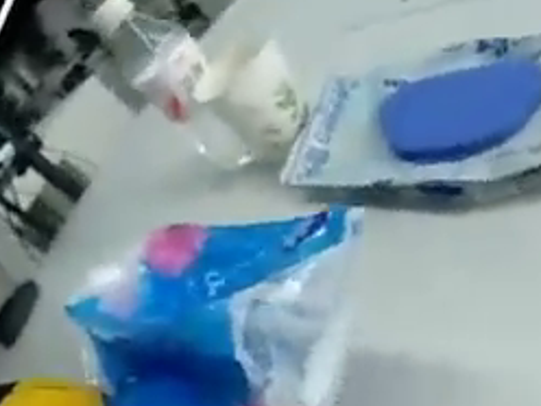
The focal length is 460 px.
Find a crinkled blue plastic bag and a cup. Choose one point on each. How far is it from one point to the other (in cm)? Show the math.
Crinkled blue plastic bag: at (188, 374), depth ≈ 15.3 cm
Cup: at (247, 90), depth ≈ 29.2 cm
Offset across the image ≈ 14.8 cm
Depth offset = 29.2 - 15.3 = 13.9 cm
Total distance = √(offset across the image² + depth offset²) = √(14.8² + 13.9²) = 20.3 cm
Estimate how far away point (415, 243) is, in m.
0.225
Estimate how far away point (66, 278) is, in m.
0.526
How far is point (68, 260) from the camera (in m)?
0.557
